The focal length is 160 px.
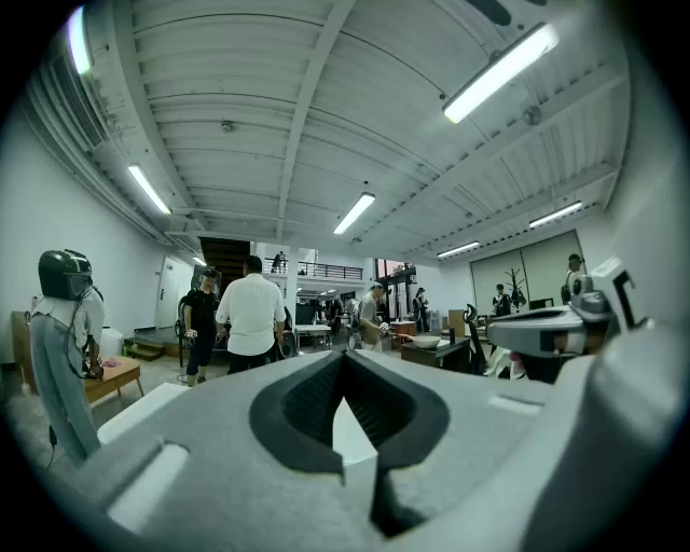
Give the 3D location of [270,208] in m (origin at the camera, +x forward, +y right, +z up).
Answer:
(2.543, -1.300, 1.101)

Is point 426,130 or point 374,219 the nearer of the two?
point 426,130

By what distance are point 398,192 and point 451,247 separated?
104.25 inches

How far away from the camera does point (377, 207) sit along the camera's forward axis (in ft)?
8.542

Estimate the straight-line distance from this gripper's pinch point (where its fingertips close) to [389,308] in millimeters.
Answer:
5351

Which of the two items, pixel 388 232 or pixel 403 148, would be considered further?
pixel 388 232

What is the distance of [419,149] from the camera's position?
4.799 feet

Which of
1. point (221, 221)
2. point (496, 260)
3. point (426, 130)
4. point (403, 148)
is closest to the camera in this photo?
point (426, 130)

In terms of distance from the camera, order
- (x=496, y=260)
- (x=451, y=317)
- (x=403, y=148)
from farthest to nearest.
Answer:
(x=451, y=317)
(x=496, y=260)
(x=403, y=148)

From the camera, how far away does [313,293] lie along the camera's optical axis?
205.67 inches

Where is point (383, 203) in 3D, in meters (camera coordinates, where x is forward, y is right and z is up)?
(2.492, 0.609, 1.130)

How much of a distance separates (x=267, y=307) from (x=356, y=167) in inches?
72.75

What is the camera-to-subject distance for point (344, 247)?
13.251 ft

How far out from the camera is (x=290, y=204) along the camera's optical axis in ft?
8.156

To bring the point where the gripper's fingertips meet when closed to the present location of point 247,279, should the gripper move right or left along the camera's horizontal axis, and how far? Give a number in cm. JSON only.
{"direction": "left", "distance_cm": 85.4}

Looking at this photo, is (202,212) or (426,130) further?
(202,212)

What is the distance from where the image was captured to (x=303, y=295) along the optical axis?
519.3cm

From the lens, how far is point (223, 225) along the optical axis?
113.46 inches

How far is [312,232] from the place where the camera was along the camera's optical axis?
349.6cm

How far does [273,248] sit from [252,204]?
263.2 cm

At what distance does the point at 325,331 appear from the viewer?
10.425ft

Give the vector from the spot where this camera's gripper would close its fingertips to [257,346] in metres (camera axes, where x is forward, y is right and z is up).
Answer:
(1.105, -0.762, -0.579)

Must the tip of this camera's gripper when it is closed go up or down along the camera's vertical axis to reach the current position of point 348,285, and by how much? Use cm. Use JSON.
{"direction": "down", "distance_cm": 34.9}

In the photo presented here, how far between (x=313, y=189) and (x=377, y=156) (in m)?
1.007

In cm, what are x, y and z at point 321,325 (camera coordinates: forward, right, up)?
(363.6, -55.4, -121.7)

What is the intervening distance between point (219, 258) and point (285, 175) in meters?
3.028

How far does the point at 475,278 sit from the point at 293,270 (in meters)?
5.316
